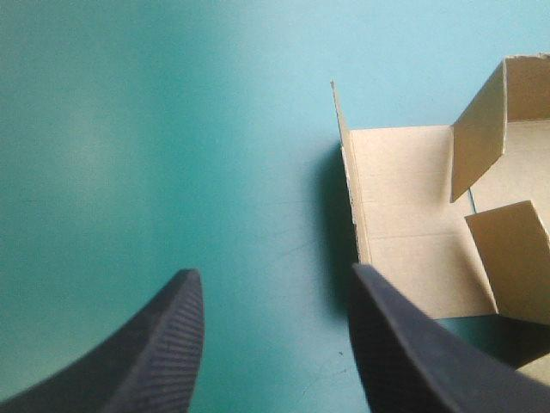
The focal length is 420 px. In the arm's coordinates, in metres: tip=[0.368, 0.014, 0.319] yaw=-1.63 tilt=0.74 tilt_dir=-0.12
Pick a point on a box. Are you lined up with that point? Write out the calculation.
Box: at (412, 216)
Going straight down, the gripper lands at: (262, 334)
Error right in the image ≈ 0.138 m
Error up in the image ≈ 0.096 m
Image right, in the arm's axes = (cos(yaw), sin(yaw)) = (cos(-1.63), sin(-1.63)) = (-0.059, -0.998)
Image up, in the arm's axes = (-sin(yaw), cos(yaw)) = (0.998, -0.059)
Move = error right * image right + error up * image up = 0.138 * (-0.059, -0.998) + 0.096 * (0.998, -0.059) = (0.088, -0.143) m
Goal = tip + move = (0.368, 0.014) + (0.088, -0.143) = (0.456, -0.129) m
Distance to move = sqrt(0.088^2 + (-0.143)^2) = 0.168 m
Lined up (within 0.02 m)? 0.168 >= 0.02, so no
